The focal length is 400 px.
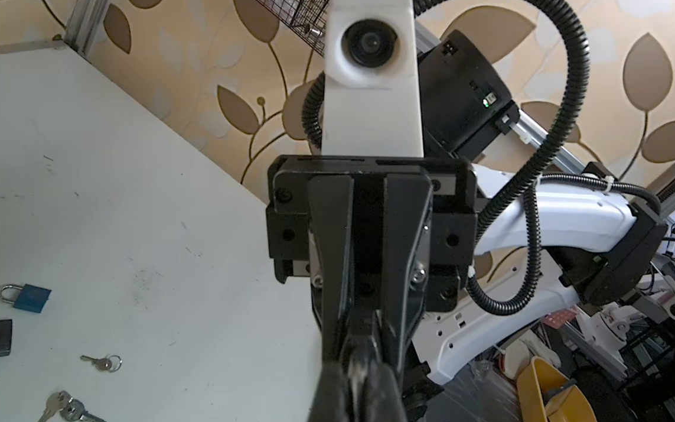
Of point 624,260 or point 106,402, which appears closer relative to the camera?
point 624,260

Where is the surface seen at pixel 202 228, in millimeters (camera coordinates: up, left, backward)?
(-22, 211, -645)

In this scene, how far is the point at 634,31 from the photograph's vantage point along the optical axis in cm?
57.0

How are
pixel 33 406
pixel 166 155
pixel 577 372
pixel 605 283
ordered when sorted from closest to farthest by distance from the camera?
1. pixel 33 406
2. pixel 605 283
3. pixel 166 155
4. pixel 577 372

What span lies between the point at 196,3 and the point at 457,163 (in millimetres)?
713

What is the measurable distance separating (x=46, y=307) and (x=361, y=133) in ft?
1.415

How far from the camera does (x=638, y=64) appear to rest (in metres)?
0.588

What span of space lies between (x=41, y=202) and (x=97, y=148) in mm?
133

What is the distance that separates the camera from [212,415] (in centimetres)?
47.8

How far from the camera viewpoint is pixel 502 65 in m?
0.636

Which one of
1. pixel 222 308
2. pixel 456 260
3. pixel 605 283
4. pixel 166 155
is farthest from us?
pixel 166 155

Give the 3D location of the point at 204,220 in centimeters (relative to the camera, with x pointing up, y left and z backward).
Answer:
(-1.0, 21.5, -65.9)

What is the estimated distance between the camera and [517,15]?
59.9 cm

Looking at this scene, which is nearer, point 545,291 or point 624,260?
point 624,260

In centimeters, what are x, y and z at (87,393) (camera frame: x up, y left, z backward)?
(-16.4, 24.3, -42.3)

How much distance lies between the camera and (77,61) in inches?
28.64

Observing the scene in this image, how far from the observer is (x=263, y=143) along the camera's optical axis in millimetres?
809

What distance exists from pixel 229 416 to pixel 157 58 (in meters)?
0.633

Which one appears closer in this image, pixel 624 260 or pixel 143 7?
pixel 624 260

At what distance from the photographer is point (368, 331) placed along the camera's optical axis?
0.390ft

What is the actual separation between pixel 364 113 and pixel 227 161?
711mm

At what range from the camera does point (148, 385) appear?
0.459 m

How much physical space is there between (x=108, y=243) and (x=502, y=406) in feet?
2.420
